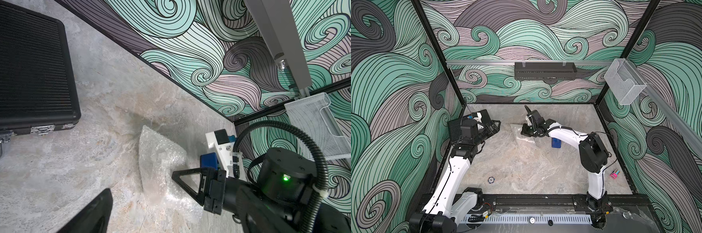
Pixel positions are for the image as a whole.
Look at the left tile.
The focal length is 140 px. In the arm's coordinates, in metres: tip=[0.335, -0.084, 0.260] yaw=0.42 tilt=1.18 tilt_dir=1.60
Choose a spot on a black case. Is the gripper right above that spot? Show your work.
Black case: pixel (25, 64)
Where the gripper would land: (85, 200)
Error right in the image: about -0.155 m
Error up in the image: about 0.175 m
Image right, in the arm's axes = (cos(yaw), sin(yaw)) = (cos(0.42), sin(0.42)) = (0.913, 0.408)
Image up, in the arm's axes = (-sin(yaw), cos(yaw)) = (-0.408, 0.913)
Move = error right * image right + error up * image up = -0.155 * (0.913, 0.408) + 0.175 * (-0.408, 0.913) = (-0.213, 0.097) m
New position = tip + move = (0.335, -0.084) + (-0.213, 0.097) = (0.122, 0.013) m
Distance to move = sqrt((-0.213)^2 + 0.097^2) = 0.234 m
Lined up (within 0.02 m)? 0.234 >= 0.02, so no
